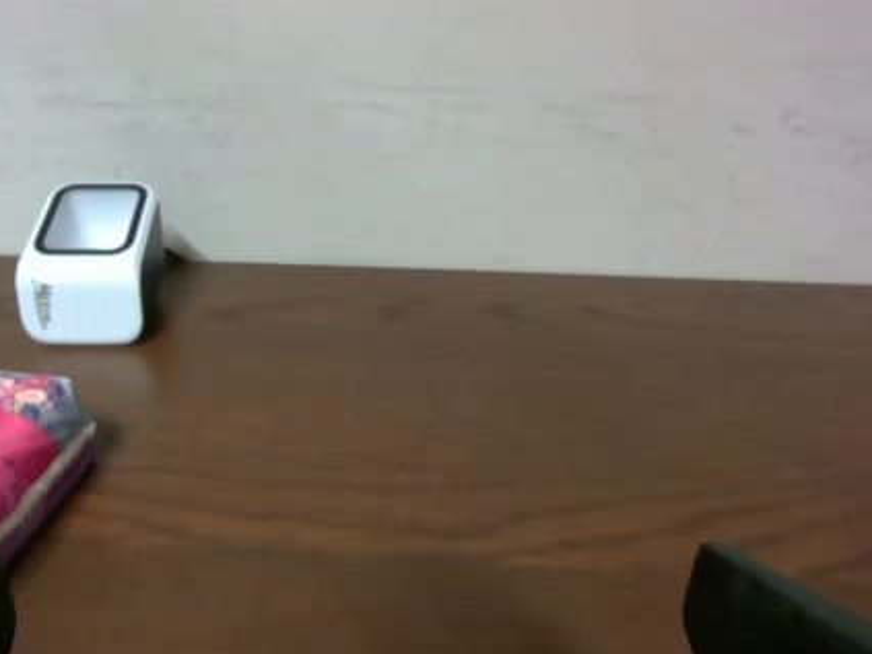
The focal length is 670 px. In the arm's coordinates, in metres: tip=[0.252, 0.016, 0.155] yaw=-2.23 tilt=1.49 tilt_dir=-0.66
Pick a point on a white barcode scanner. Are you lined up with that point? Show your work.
White barcode scanner: at (93, 250)
Going straight down, the gripper lands: below the image
Offset right in the image ~ -0.175 m
Offset up in the image ~ 0.378 m
Image right, in the arm's axes = (cos(yaw), sin(yaw)) = (cos(-2.23), sin(-2.23)) = (-0.612, -0.790)
Image up, in the arm's axes = (-sin(yaw), cos(yaw)) = (0.790, -0.612)
Move = offset right * image right + offset up * image up = -0.175 * (-0.612, -0.790) + 0.378 * (0.790, -0.612) = (0.406, -0.093) m
New position = tip + move = (0.252, 0.016) + (0.406, -0.093) = (0.658, -0.077) m
Distance to move = sqrt(0.406**2 + (-0.093)**2) = 0.417 m
Lined up (within 0.02 m)? 0.417 >= 0.02, so no
